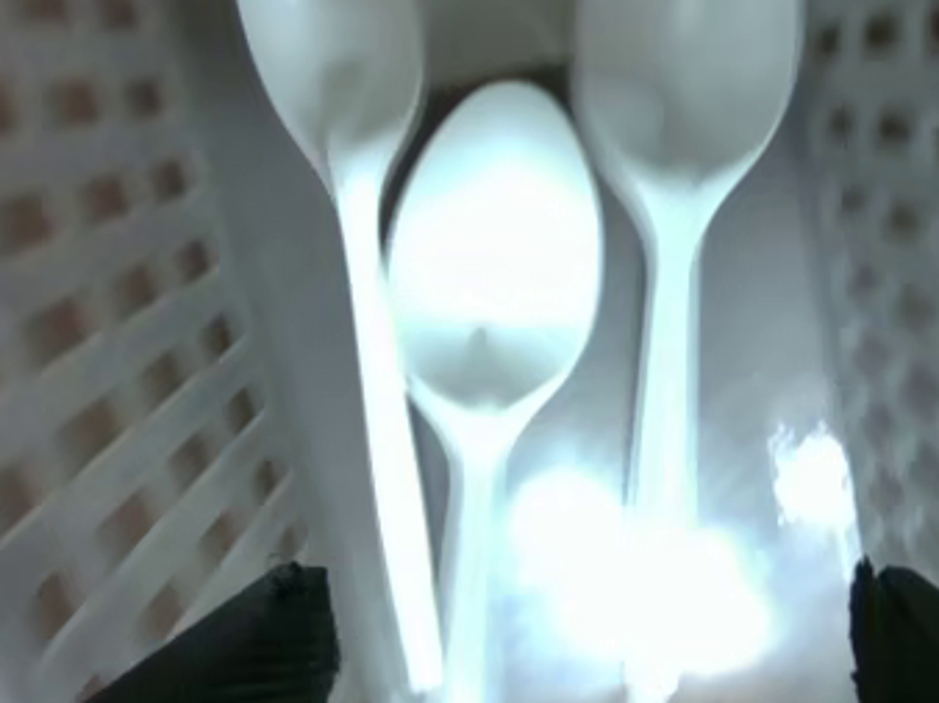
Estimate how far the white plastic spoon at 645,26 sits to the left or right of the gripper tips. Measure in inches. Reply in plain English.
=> Estimate: 0.4 inches right.
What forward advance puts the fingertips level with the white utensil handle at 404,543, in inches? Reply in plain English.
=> I'd say 2.5 inches.
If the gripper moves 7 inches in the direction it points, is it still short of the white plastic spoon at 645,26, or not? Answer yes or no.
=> No
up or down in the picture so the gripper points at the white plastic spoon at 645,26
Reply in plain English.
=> Go up to aim at the white plastic spoon at 645,26.
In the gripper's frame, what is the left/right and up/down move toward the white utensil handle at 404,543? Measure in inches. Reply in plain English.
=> The alignment correction needed for the white utensil handle at 404,543 in the tool frame is 1.3 inches left and 1.9 inches down.
